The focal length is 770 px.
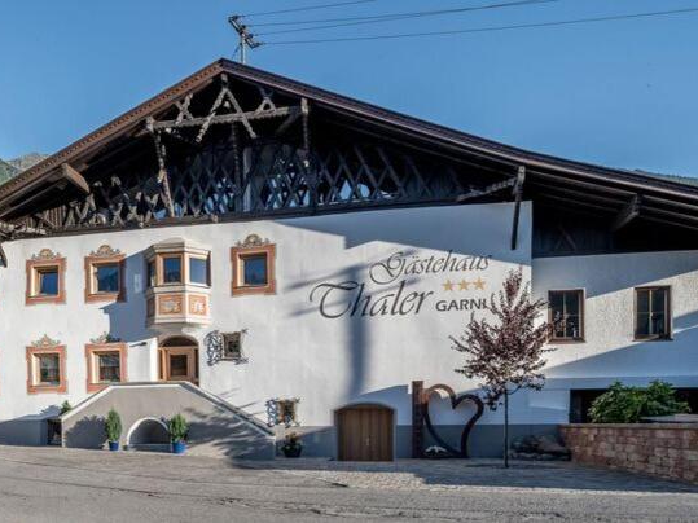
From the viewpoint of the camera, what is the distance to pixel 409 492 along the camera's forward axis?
1423 cm

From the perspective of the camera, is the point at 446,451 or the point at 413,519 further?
the point at 446,451

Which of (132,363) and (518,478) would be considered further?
(132,363)

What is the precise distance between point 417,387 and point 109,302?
9889 mm

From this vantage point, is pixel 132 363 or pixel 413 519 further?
pixel 132 363

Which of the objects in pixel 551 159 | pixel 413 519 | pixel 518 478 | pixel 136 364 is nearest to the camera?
pixel 413 519

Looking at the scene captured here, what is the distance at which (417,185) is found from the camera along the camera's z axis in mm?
21723

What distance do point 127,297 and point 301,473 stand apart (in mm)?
9172

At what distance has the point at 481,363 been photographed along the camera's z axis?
724 inches

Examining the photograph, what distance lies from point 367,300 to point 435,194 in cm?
352

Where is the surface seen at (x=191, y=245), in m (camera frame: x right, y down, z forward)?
(-4.64, -0.48, 22.63)

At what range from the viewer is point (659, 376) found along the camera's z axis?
66.9 feet

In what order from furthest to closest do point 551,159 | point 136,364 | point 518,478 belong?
point 136,364, point 551,159, point 518,478

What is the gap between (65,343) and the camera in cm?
2396

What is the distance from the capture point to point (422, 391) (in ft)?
68.6

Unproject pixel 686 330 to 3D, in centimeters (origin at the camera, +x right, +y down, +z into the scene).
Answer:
(887, 182, 2048)

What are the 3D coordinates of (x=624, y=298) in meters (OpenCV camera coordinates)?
(7.37, 0.99, 20.83)

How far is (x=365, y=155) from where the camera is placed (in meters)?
22.2

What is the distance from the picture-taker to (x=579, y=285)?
69.4 ft

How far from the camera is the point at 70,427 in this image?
73.8 feet

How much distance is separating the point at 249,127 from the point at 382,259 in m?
5.24

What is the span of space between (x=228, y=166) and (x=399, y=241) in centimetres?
584

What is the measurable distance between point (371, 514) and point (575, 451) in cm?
880
